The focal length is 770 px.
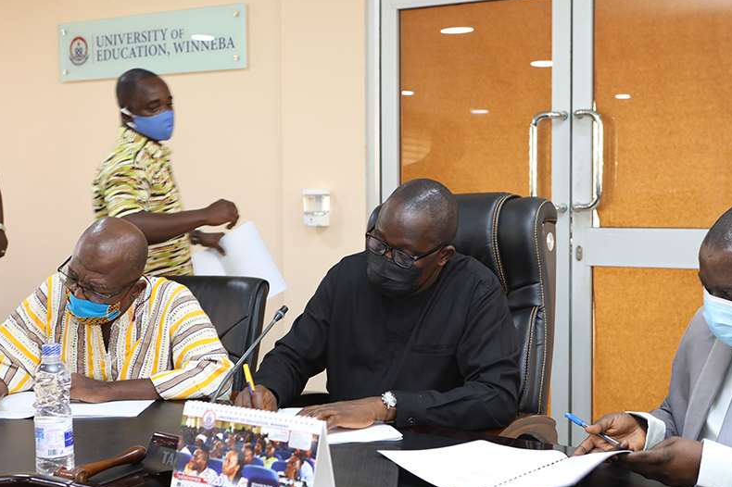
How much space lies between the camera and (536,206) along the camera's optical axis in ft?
6.71

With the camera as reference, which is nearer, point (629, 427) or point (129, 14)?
point (629, 427)

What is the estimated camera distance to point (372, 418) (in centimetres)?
155

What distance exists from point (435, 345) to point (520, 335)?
0.27 metres

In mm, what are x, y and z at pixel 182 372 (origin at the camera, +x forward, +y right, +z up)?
(1793, -423, -298)

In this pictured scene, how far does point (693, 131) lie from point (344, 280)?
6.30ft

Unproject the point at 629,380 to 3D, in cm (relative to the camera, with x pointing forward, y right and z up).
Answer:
(336, 117, -61)

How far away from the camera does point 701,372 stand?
142 centimetres

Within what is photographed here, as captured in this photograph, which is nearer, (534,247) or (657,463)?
(657,463)

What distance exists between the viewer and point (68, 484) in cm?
111

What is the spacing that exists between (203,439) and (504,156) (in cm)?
272

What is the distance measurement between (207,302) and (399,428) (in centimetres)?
82

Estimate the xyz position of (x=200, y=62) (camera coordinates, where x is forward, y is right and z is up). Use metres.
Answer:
(4.13, -0.88, 0.96)

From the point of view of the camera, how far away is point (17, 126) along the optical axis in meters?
4.70

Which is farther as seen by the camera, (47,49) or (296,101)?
(47,49)

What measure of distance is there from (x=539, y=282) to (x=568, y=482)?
3.28 ft

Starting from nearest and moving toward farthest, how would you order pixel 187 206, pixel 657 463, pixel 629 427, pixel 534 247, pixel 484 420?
pixel 657 463, pixel 629 427, pixel 484 420, pixel 534 247, pixel 187 206

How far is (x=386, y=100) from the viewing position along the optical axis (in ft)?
12.2

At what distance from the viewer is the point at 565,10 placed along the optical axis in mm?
3350

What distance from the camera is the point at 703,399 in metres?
1.39

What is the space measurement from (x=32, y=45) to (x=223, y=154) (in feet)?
4.80

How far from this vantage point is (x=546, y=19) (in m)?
3.41

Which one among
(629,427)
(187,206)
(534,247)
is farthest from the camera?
(187,206)
